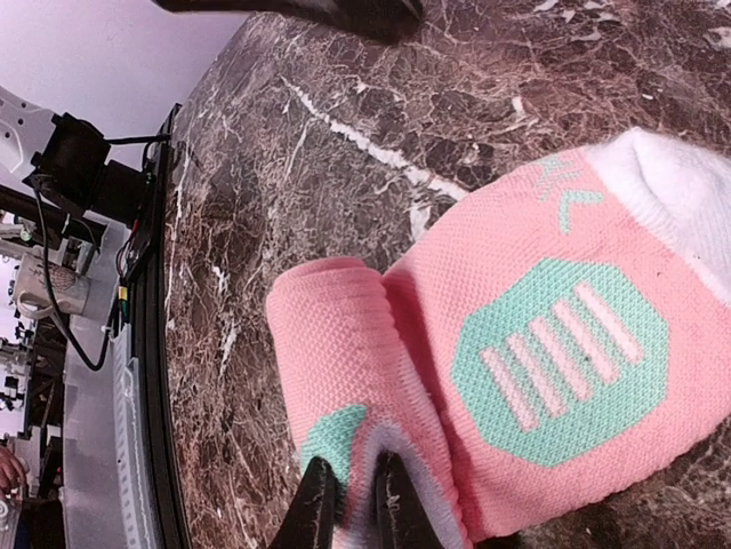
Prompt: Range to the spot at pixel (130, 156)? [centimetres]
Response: Roughly 56.5 cm.

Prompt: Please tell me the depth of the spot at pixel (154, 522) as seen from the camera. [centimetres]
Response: Roughly 21.0 cm.

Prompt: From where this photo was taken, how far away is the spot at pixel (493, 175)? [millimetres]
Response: Roughly 118 mm.

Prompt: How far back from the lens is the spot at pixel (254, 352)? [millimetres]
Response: Roughly 180 mm.

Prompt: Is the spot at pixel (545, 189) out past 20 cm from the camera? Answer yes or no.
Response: No.

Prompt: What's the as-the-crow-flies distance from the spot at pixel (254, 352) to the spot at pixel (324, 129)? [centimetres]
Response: Roughly 11.8 cm.

